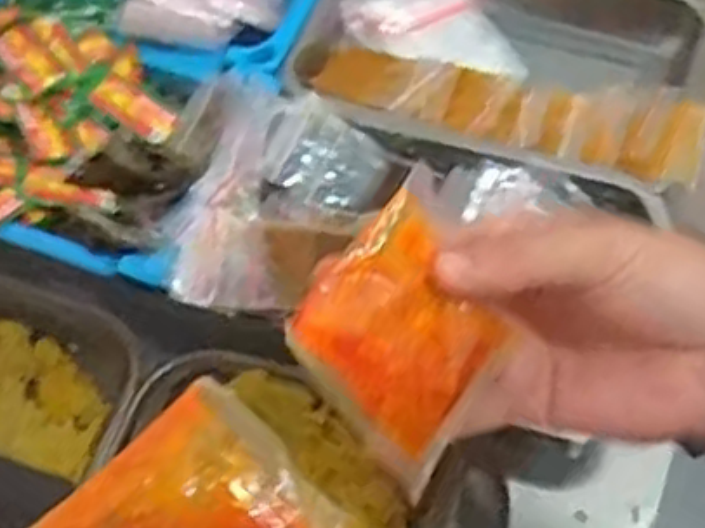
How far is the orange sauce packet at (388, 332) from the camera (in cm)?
36.3
